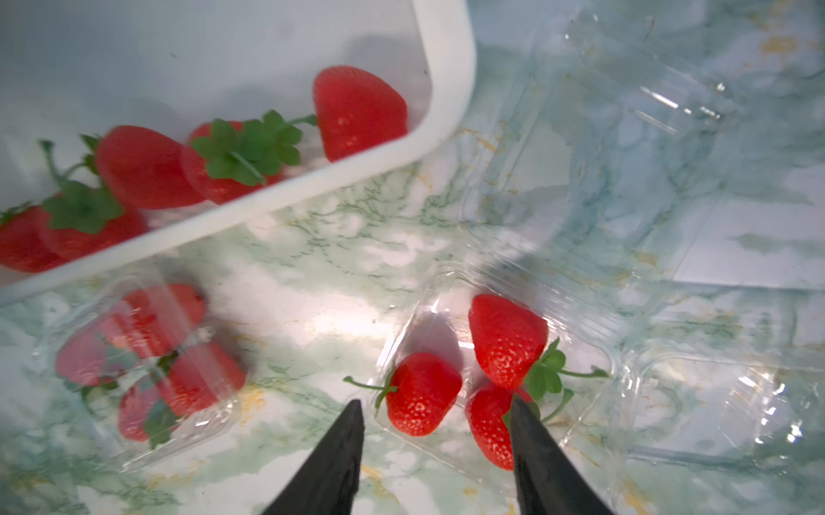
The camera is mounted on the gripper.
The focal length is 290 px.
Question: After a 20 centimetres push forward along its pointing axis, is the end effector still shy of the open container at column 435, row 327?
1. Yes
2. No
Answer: 2. No

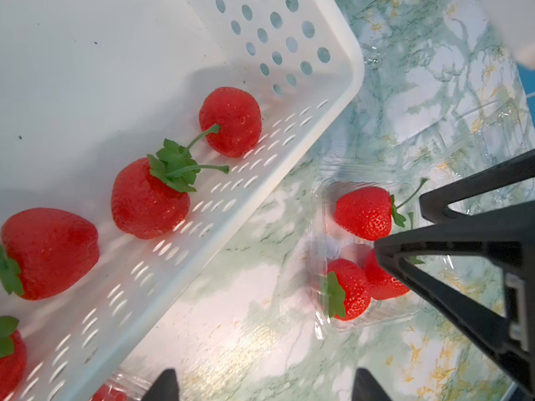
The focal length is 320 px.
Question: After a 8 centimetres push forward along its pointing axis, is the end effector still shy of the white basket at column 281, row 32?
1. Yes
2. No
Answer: 1. Yes

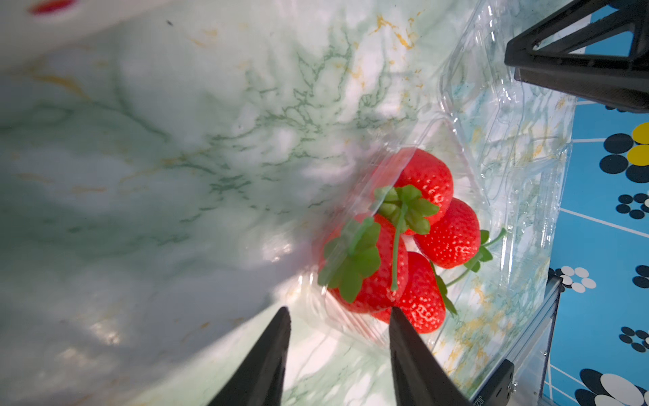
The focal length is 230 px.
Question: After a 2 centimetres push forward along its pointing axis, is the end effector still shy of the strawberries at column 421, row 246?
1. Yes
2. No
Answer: 1. Yes

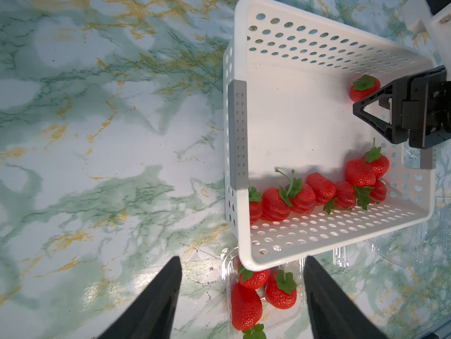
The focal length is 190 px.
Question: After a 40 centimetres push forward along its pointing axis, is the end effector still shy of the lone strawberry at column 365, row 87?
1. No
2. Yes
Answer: 1. No

